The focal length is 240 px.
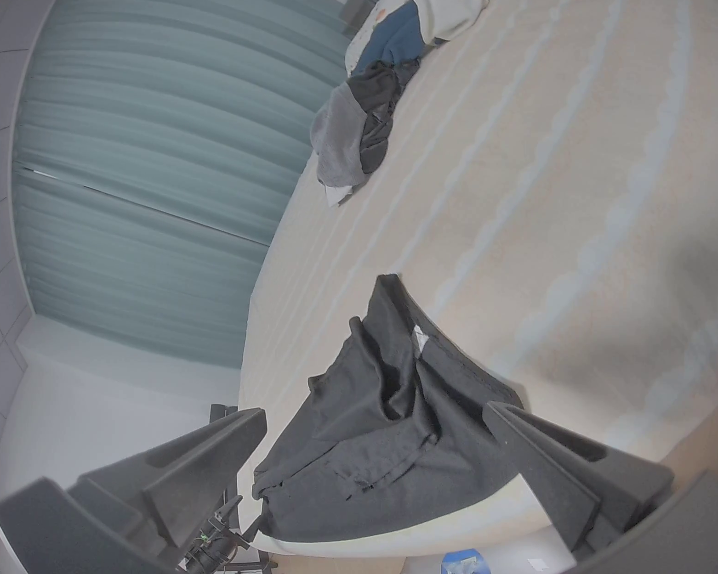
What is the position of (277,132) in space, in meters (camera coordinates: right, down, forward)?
(-0.515, -0.970, 1.305)

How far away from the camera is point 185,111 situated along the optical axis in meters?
1.05

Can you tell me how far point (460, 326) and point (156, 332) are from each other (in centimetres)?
276.2

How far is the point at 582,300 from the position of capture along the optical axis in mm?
99

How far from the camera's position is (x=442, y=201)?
8.68 inches

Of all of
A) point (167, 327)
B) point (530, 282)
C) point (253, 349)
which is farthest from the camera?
point (167, 327)

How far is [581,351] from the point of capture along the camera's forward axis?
9.3 cm

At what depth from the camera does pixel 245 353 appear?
1.20 metres

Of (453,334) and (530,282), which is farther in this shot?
(453,334)

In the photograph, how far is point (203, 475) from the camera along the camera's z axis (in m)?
0.05

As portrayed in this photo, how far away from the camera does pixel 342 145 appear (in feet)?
1.19

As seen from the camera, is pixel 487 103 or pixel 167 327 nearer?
pixel 487 103

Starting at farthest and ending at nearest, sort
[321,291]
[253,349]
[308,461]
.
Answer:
[253,349] > [321,291] > [308,461]

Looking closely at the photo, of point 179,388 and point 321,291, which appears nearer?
point 321,291

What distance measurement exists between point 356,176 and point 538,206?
30.2 cm

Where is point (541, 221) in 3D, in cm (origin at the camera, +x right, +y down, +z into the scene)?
(12.0, -4.4, 13.0)

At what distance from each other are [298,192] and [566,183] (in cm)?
113.9

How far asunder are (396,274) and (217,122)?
1.63m

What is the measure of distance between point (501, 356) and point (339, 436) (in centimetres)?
19.0

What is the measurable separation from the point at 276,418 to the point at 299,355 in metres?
0.19

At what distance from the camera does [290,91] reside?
1.17 m

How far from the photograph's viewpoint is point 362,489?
0.18 meters

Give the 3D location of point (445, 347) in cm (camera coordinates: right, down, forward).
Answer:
(6.6, 4.7, 17.4)
